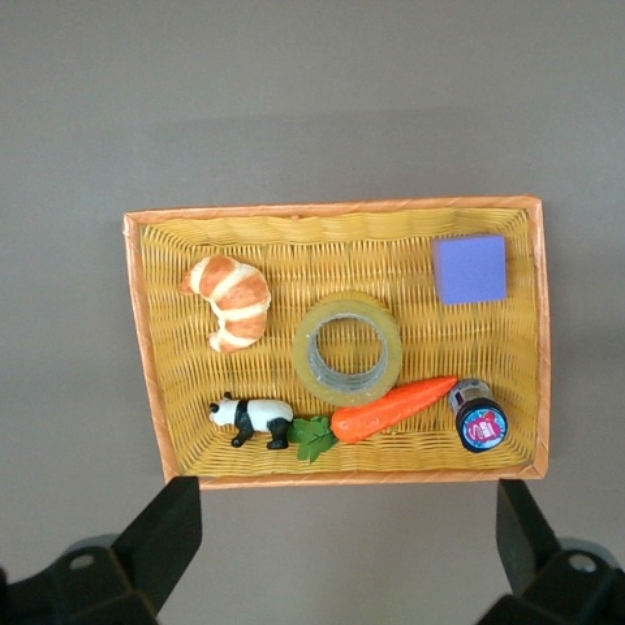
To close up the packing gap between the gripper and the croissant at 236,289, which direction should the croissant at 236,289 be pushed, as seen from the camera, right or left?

Right.

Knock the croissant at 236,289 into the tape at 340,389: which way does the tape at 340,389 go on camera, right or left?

Right.

